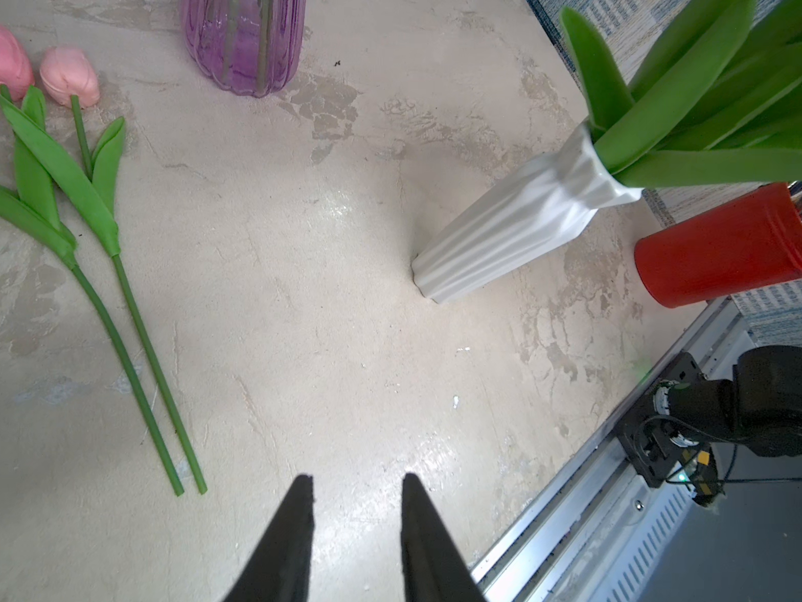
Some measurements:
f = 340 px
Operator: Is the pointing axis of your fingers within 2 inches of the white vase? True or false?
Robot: False.
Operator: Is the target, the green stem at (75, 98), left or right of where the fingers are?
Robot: Left.
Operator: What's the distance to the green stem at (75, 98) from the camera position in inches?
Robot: Approx. 10.2 inches.
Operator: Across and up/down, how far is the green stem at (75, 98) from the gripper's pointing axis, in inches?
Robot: Left: 8.5 inches / up: 3.8 inches.
